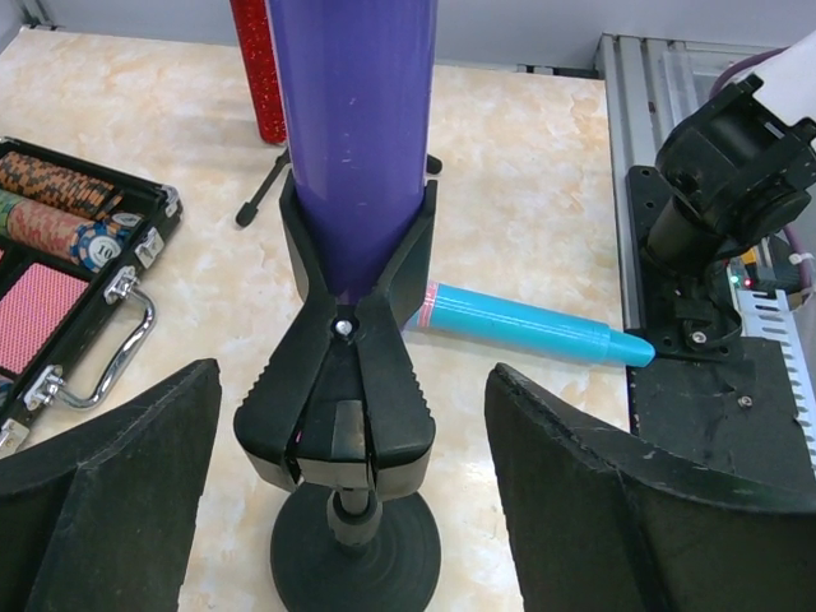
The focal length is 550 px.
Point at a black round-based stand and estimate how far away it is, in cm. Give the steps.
Location: (328, 579)
Edge pixels: (270, 548), (440, 548)
Apparent size = 440 - 270 = 170 px
Real size ~ 10.9 cm
Distance from the camera = focal length * real size / apparent size = 550 * 10.9 / 170 = 35.3 cm
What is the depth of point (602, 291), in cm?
45.9
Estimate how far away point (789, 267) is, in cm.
45.7
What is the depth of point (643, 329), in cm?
43.1
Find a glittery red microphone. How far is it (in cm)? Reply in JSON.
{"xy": [264, 92], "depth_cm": 51.7}
